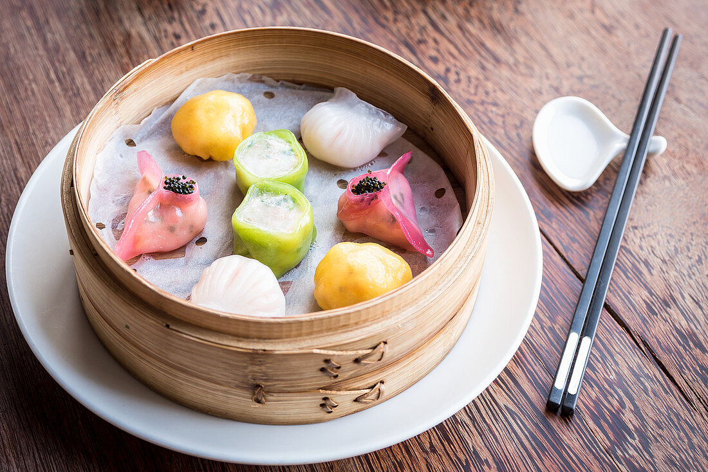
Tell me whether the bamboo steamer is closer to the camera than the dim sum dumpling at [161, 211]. yes
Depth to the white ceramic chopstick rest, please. Somewhere near 50.4 cm.
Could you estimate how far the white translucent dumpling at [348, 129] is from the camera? Depth: 43.8 cm.
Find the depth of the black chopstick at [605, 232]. The depth is 46.0 cm.
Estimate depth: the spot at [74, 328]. Estimated at 38.8 cm.
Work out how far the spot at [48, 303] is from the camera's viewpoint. 39.3 cm, roughly.
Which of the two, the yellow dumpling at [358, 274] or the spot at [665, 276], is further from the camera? That would be the spot at [665, 276].
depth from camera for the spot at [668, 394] Roughly 41.9 cm from the viewpoint.
